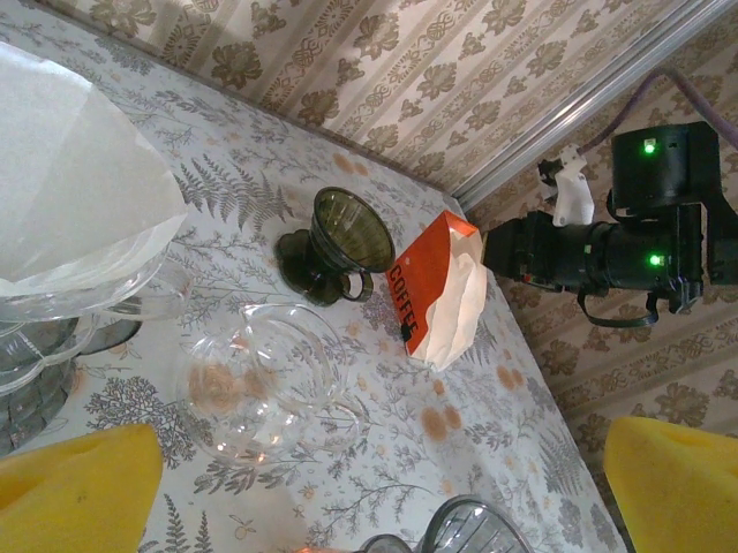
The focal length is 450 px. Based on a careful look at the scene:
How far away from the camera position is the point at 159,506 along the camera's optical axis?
28.2 centimetres

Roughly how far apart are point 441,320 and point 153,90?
408 mm

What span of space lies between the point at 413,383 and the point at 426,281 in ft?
0.391

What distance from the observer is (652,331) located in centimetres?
72.2

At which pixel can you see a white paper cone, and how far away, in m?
(69,174), 0.187 m

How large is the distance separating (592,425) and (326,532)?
58.9 cm

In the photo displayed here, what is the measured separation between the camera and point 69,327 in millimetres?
208

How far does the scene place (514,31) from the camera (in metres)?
0.680

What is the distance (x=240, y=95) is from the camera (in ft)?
2.049

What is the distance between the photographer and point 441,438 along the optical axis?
19.77 inches

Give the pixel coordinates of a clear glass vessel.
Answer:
[40, 346]

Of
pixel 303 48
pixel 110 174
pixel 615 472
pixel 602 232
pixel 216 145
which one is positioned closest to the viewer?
pixel 615 472

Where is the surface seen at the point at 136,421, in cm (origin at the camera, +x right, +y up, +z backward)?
(-15.9, -9.7, -30.0)

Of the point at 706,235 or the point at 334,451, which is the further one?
the point at 334,451

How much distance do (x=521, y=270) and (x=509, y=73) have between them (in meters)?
0.479

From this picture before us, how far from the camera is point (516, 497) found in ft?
1.772

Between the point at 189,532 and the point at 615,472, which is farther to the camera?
the point at 189,532

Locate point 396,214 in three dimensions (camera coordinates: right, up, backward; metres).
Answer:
(0.037, 0.100, -0.723)

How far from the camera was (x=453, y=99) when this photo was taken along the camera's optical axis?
2.504 feet
